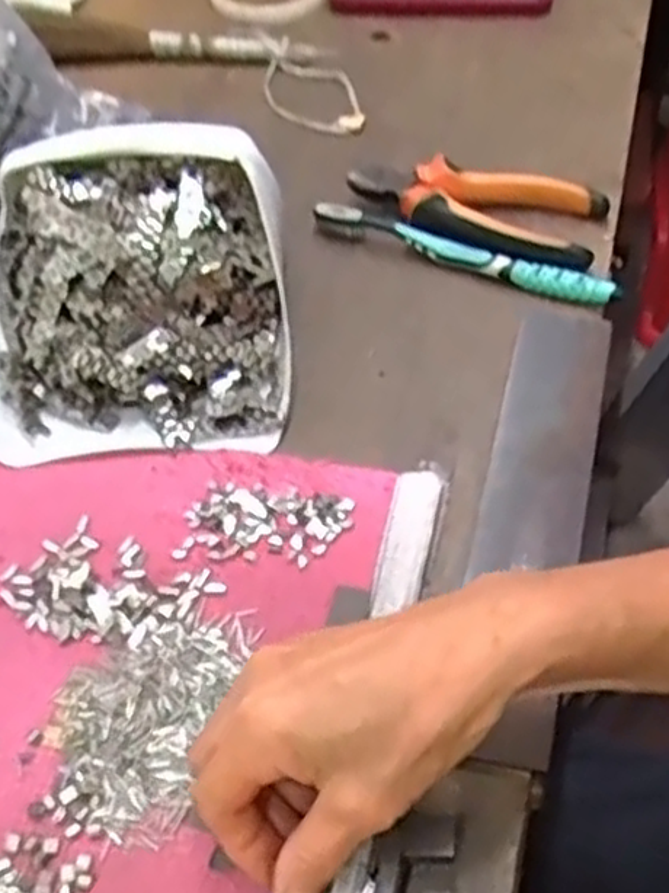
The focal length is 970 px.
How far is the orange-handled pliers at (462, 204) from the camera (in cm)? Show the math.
Edge pixels: (350, 170), (598, 220)
Physical size across the line of sight ~ 15.0 cm
Size in the image = sqrt((598 - 350)**2 + (220 - 170)**2) = 253 px
Depth = focal length * physical size / size in the image = 970 * 15.0 / 253 = 57.5 cm
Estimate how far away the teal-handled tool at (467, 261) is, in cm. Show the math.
Edge pixels: (311, 211), (615, 300)
Physical size across the line of sight ~ 18.2 cm
Size in the image = sqrt((615 - 311)**2 + (300 - 211)**2) = 317 px
Depth = focal length * physical size / size in the image = 970 * 18.2 / 317 = 55.7 cm
